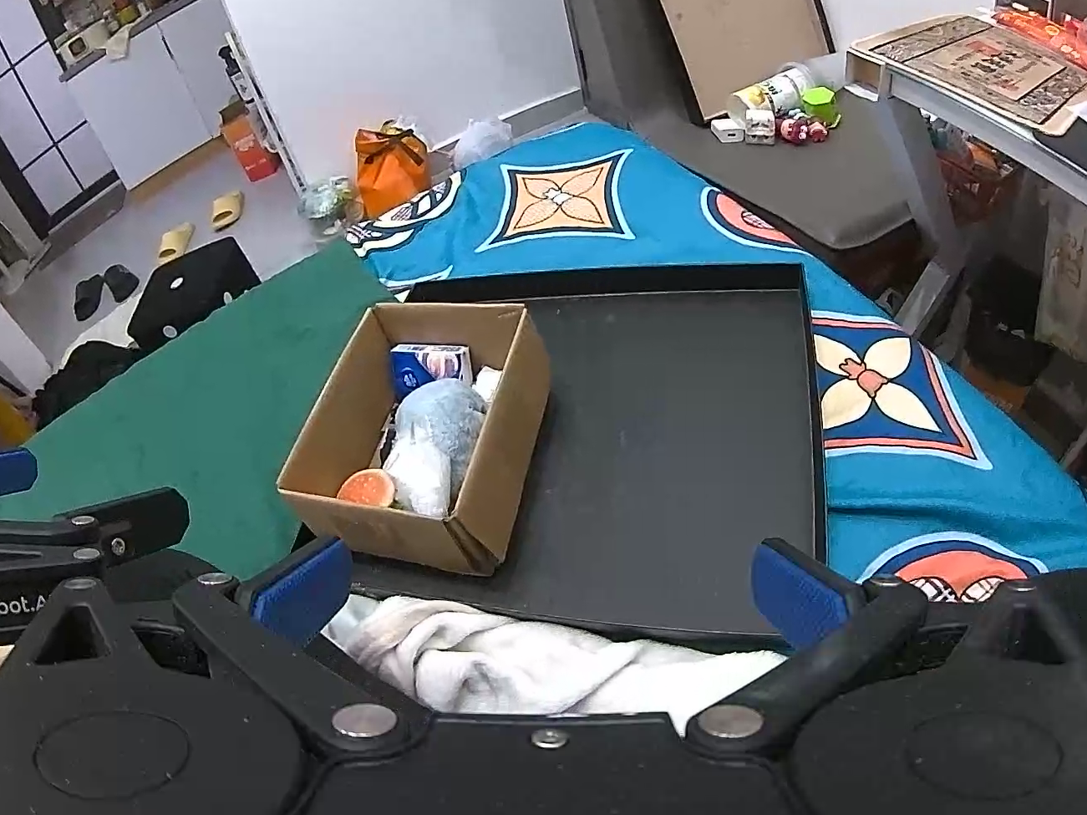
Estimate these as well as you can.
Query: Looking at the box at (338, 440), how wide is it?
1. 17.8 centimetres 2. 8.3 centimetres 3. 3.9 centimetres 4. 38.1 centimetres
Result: 1
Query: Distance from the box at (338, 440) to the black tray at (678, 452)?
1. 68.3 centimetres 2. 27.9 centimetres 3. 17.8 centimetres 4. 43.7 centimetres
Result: 2
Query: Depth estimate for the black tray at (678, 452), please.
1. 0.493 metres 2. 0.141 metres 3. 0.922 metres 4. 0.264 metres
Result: 1
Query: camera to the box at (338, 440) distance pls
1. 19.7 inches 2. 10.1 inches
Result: 1
